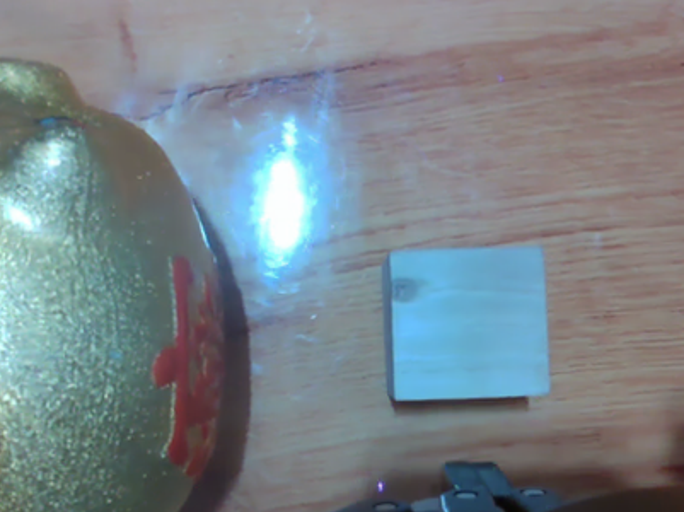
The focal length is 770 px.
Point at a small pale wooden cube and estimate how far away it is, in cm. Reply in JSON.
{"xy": [463, 294], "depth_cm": 24.8}
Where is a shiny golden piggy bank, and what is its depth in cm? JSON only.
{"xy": [5, 328], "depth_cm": 17.8}
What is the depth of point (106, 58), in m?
0.299
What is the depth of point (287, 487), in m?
0.294
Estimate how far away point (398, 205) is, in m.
0.298
